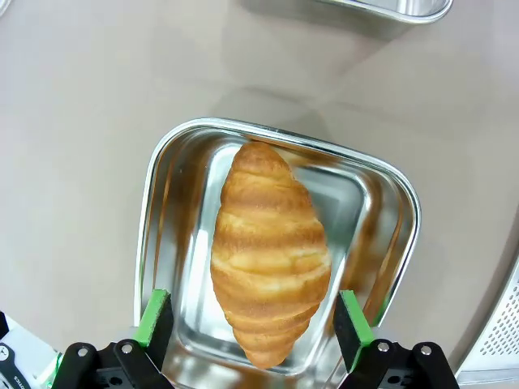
| the croissant width estimate | 2.5 in |
| depth at the steel container | 5.4 in |
